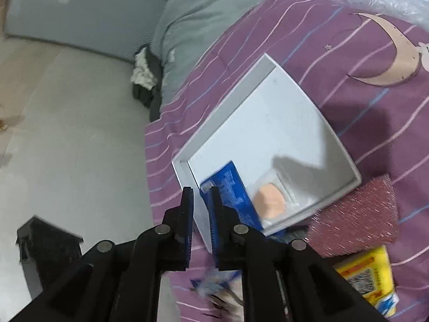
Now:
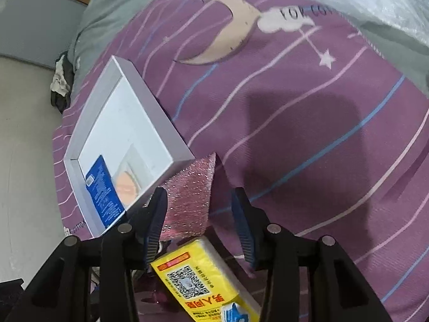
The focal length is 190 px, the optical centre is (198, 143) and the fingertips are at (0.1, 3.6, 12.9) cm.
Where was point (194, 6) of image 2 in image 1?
[350, 19]
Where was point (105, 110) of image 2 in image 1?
[239, 111]
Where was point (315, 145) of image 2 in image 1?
out of view
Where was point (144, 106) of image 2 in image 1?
[318, 113]
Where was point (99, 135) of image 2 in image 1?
[228, 137]
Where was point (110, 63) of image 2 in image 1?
[261, 59]
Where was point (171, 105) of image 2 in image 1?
[341, 119]
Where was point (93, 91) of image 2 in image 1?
[236, 87]
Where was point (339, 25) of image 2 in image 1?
out of view
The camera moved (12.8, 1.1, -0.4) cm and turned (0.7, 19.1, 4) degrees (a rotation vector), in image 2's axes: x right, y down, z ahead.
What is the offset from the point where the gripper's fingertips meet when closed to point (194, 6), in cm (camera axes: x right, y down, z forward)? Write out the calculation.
Match in image 1: (350, 19)
Lens distortion: too large to triangulate
Depth by eye ≈ 19.6 cm
Right of the camera ≈ -0.5 cm
Down from the camera ≈ -17.3 cm
Offset = (right, down, depth) - fingertips = (-0.5, -17.3, 19.6) - (0.1, 3.6, 12.9) = (-0.6, -20.9, 6.7) cm
Between the fingers? no
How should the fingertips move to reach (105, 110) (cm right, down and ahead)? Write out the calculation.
Match in image 1: (239, 111)
Lens distortion: too large to triangulate
Depth by eye ≈ 30.2 cm
Right of the camera ≈ -16.5 cm
Down from the camera ≈ -5.8 cm
Offset = (right, down, depth) - fingertips = (-16.5, -5.8, 30.2) - (0.1, 3.6, 12.9) = (-16.6, -9.4, 17.3) cm
Between the fingers? no
